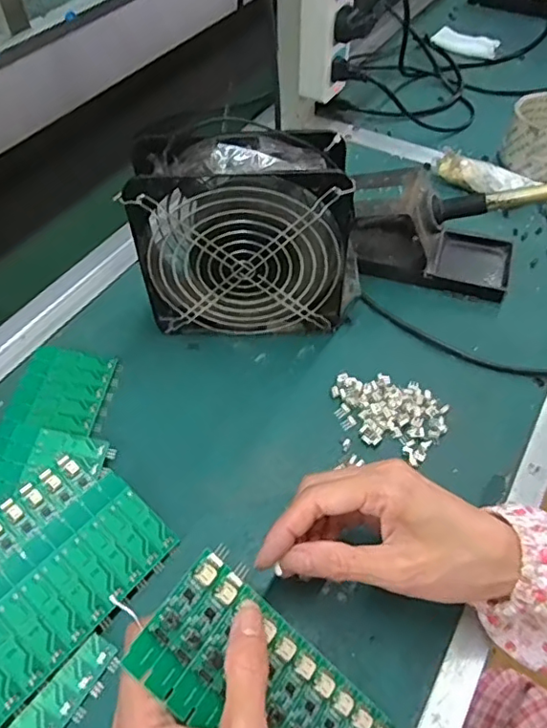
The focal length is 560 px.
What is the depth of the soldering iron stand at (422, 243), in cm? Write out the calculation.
Opposite edges: (352, 242), (511, 243)
Actual span ≈ 13.8 cm
Span in the image = √((511 - 352)² + (243 - 242)²) = 159 px
Depth = focal length × actual span / span in the image = 560 × 13.8 / 159 = 48.6 cm
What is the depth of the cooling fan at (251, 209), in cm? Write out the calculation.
Opposite edges: (115, 200), (354, 200)
Actual span ≈ 17.8 cm
Span in the image = 354 - 115 = 239 px
Depth = focal length × actual span / span in the image = 560 × 17.8 / 239 = 41.7 cm
